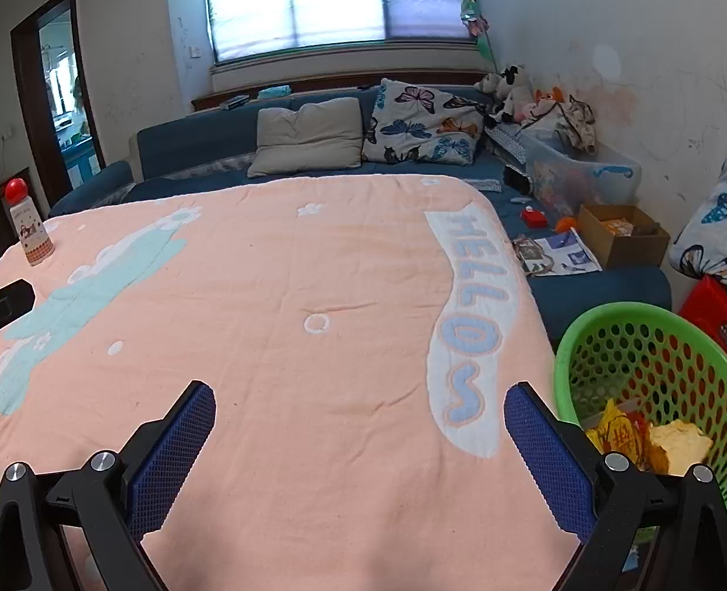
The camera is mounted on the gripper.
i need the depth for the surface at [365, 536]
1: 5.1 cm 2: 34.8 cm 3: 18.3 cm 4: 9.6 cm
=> 3
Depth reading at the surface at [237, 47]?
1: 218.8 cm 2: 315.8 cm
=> 1
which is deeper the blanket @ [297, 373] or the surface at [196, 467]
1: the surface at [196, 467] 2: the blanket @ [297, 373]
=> 2
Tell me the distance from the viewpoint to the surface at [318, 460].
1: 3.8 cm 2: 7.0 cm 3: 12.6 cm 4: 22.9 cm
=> 4
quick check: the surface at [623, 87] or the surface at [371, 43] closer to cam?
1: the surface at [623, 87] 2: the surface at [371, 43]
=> 1
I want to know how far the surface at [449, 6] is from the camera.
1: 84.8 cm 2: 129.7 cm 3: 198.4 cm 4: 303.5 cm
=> 3
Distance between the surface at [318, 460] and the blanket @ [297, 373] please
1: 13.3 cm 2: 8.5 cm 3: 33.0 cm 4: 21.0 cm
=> 2
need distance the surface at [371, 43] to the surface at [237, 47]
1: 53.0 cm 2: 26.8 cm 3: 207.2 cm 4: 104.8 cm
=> 4
